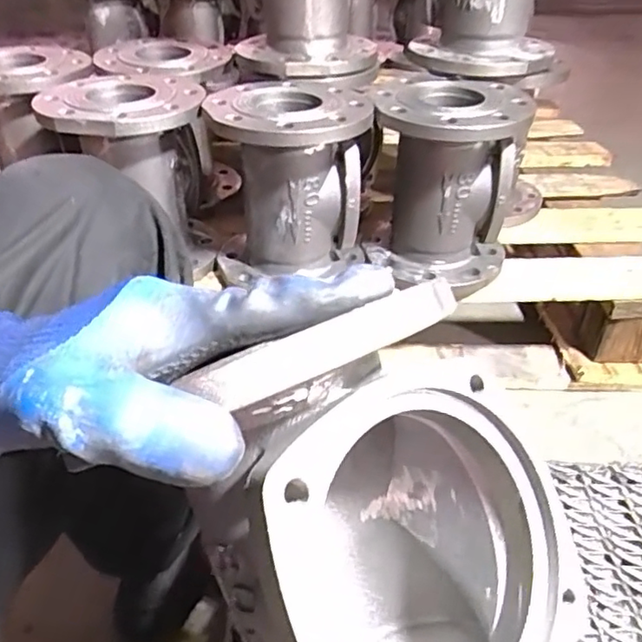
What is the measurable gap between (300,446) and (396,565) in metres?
0.162

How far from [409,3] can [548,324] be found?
3.323ft

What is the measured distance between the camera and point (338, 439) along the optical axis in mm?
249

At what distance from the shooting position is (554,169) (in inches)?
43.81

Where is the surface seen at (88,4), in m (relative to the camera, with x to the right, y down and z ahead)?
(-0.506, -0.690, 1.339)

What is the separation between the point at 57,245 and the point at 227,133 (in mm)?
370

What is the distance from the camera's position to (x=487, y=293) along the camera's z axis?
2.629ft

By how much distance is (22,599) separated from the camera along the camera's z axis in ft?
2.088

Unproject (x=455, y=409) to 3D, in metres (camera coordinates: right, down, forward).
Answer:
(0.063, 0.041, 0.288)

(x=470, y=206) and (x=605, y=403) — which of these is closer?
(x=470, y=206)

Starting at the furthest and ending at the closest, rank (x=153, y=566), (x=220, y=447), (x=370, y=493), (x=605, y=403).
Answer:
(x=605, y=403) > (x=153, y=566) > (x=370, y=493) > (x=220, y=447)

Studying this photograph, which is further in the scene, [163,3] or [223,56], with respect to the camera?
[163,3]

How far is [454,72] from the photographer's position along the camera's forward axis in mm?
785

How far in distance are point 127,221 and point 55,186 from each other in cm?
4.4

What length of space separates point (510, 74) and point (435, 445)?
2.055ft

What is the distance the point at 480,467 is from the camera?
30.3 cm

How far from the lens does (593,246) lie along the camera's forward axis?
917 millimetres

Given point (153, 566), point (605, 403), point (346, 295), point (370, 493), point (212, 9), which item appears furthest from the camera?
point (212, 9)

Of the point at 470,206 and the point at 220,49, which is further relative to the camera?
the point at 220,49

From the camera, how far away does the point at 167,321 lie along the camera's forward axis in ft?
0.769

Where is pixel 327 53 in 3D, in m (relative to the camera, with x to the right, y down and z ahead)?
(0.008, -0.349, 0.800)

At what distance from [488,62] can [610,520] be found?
0.578m

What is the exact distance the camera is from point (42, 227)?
0.338 m
